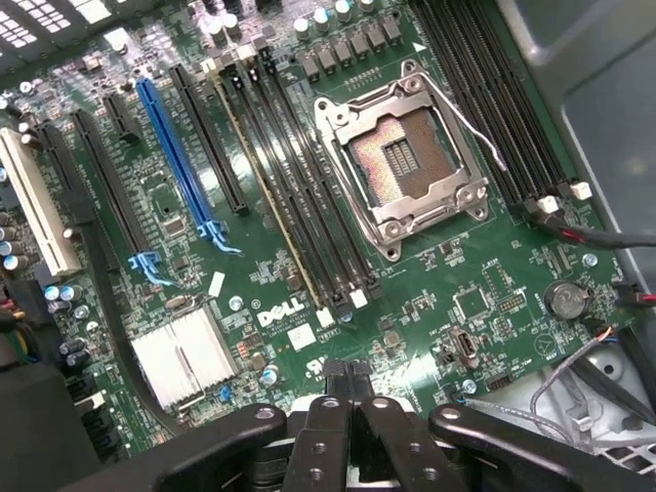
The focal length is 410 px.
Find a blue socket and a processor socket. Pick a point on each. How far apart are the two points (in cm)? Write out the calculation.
Blue socket: at (175, 154), depth: about 22.6 cm
Processor socket: at (400, 154), depth: about 23.2 cm
Difference across the image: about 12.7 cm
Depth difference = 23.2 - 22.6 = 0.6 cm
Distance = sqrt(difference across the image^2 + depth difference^2) = sqrt(12.7^2 + 0.6^2) = 12.7 cm
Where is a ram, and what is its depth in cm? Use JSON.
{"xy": [269, 196], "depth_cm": 22.1}
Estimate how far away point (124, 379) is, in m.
0.23
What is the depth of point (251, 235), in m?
0.23
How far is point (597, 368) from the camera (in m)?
0.24
